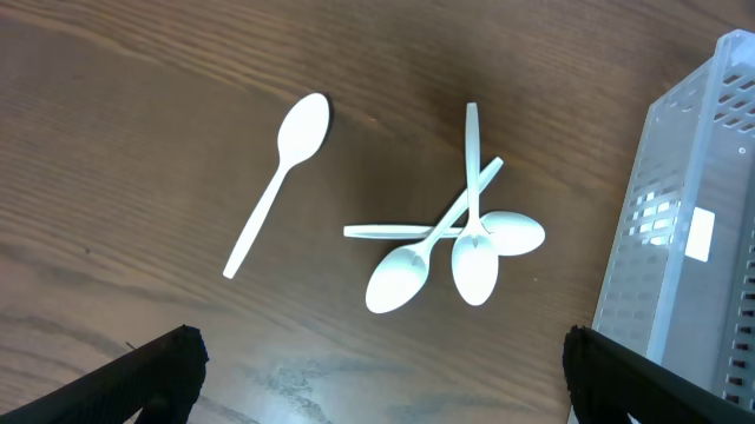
Which way, left or right, would I slide the gripper in a photo edit to move it toward the thin pale utensil handle at (491,170)?
Answer:
right
Rotate this picture by 180°. Which side is the thin pale utensil handle at (491,170) on relative to the white handle at (250,231), right or left?
Answer:
left
Which vertical edge of the picture, left or right, is furthest from the white handle at (250,231)?
Answer:
right
